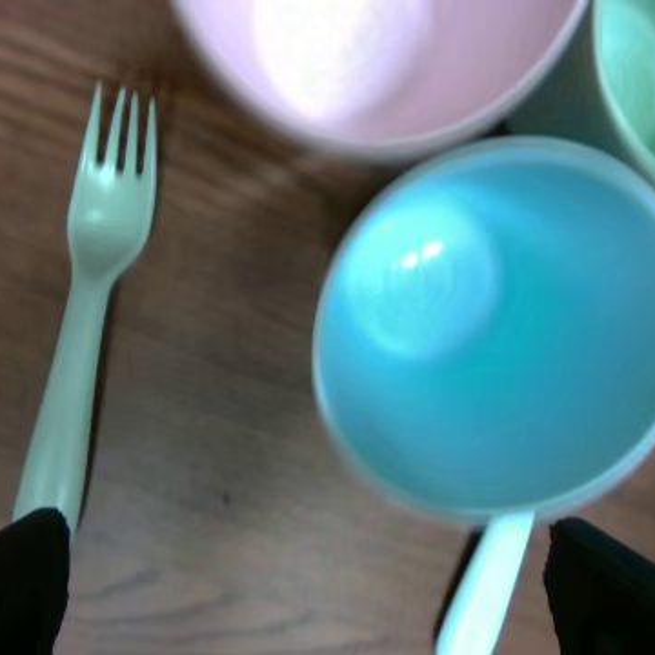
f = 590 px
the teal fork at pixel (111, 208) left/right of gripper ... left
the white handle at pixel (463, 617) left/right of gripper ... right
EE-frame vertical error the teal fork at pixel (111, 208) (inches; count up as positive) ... +1.0
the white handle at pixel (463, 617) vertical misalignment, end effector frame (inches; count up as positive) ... -4.8
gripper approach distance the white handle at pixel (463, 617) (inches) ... 3.2
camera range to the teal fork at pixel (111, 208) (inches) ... 7.2
